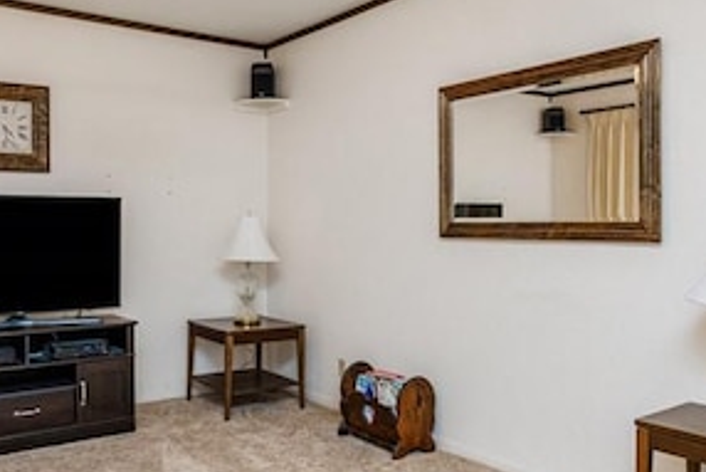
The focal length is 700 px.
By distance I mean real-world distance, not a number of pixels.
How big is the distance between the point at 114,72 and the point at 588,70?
9.37 feet

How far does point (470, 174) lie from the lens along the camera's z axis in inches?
144

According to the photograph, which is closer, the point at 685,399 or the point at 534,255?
the point at 685,399

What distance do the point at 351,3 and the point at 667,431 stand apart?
9.57 feet

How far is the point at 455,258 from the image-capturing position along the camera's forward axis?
3749 millimetres

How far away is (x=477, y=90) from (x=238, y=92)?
2058 mm

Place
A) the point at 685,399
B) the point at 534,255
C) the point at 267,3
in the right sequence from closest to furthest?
the point at 685,399, the point at 534,255, the point at 267,3

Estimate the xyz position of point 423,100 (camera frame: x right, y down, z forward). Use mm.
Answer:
(362, -743, 3897)

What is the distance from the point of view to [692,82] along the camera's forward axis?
279cm

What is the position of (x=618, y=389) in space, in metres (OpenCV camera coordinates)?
(1.07, 0.63, 3.05)

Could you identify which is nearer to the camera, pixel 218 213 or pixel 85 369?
pixel 85 369

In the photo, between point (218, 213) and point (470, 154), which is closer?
point (470, 154)

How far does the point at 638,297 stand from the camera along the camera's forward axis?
297 centimetres

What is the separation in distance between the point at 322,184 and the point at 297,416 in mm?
1496

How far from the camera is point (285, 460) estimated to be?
11.6 feet

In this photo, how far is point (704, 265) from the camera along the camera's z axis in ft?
9.09

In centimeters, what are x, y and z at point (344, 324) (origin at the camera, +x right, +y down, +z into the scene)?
(-8, 56, 446)

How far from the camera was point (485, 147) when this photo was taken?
3.58 metres

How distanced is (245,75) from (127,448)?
8.93 feet

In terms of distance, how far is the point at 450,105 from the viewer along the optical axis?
147 inches

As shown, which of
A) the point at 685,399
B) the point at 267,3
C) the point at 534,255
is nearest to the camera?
the point at 685,399

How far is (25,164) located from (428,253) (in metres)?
2.41

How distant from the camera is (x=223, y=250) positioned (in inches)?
193
